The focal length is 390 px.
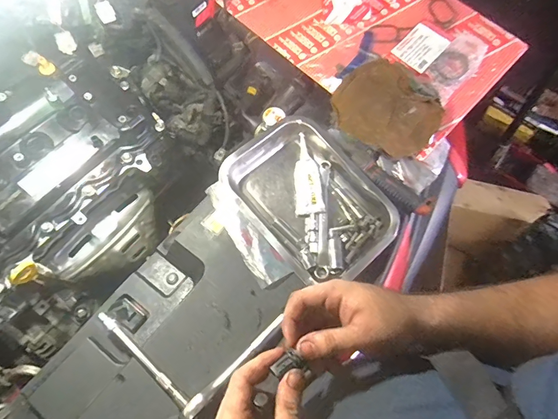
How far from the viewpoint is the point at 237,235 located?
23.38 inches

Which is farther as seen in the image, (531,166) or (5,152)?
(531,166)

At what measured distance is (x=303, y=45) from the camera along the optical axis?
75.6 cm

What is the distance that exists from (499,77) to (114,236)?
2.435 feet

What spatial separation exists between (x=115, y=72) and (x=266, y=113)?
283 millimetres

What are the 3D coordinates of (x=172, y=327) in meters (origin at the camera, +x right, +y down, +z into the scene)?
(-0.146, 0.163, 0.535)

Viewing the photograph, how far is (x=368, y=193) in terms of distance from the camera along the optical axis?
0.613 m

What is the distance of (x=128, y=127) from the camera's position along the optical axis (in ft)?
2.043

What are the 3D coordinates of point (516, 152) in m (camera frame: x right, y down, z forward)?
(0.999, -0.237, 1.596)

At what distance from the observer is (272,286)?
0.572 metres

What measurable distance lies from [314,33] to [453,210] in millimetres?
906

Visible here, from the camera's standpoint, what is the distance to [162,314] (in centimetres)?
58.0

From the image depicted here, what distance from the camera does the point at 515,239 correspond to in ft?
4.237

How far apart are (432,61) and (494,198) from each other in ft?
2.921

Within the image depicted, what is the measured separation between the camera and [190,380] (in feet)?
1.682

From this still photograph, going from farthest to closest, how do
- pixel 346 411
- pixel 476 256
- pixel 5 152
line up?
pixel 476 256 → pixel 5 152 → pixel 346 411

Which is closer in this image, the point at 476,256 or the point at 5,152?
the point at 5,152

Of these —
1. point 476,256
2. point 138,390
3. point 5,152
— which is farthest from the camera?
point 476,256

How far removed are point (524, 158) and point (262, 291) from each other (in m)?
1.507

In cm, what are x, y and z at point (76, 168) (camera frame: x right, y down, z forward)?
(-31.7, -6.5, 61.2)

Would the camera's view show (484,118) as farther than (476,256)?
Yes

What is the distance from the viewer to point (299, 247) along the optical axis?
0.592 m

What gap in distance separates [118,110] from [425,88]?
516 millimetres
